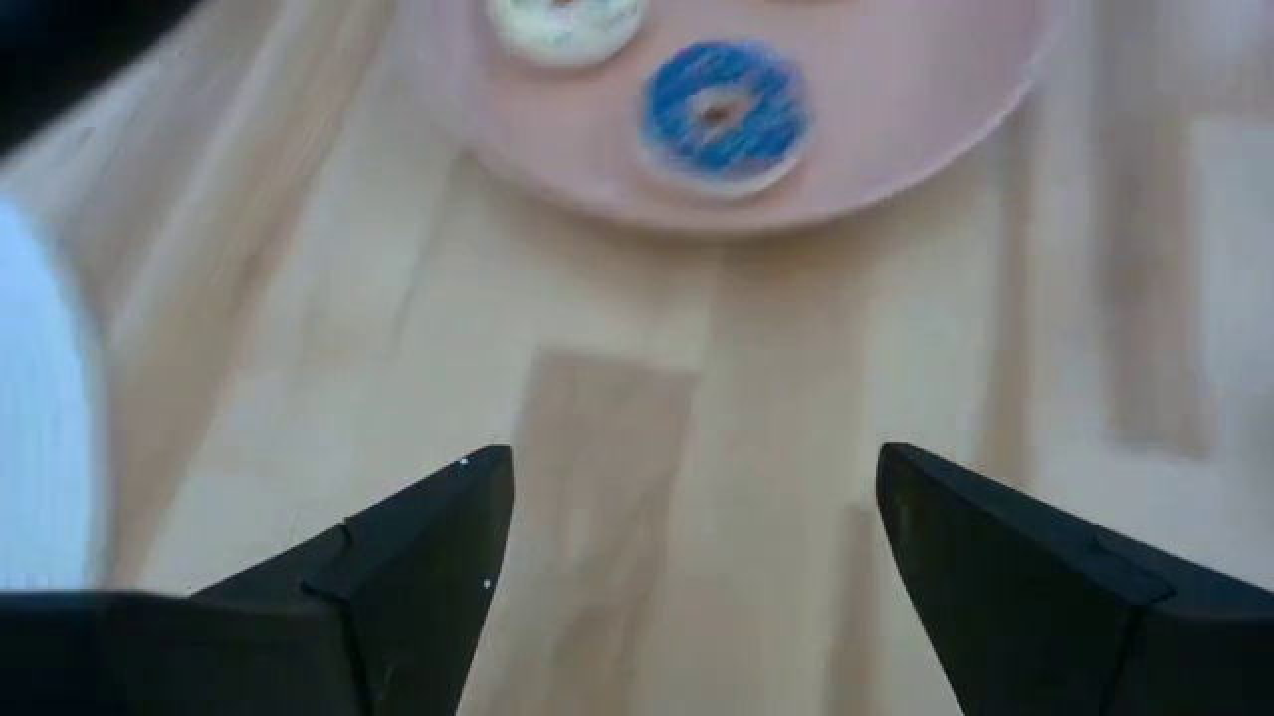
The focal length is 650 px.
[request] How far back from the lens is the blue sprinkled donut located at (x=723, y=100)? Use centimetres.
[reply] 17.8 centimetres
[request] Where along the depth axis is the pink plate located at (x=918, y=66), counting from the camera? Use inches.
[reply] 7.6 inches
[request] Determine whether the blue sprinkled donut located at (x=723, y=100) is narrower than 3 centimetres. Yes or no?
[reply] No
